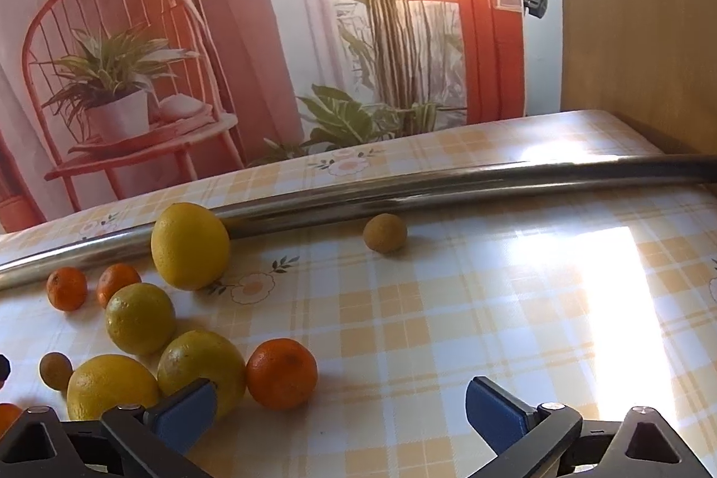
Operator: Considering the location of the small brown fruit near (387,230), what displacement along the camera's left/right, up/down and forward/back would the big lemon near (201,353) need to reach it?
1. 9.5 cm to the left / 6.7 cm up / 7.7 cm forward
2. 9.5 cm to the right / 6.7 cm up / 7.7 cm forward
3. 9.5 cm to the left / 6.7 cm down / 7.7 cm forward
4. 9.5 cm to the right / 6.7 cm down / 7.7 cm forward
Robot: 2
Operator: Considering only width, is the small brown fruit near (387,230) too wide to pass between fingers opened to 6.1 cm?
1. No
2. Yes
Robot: 1
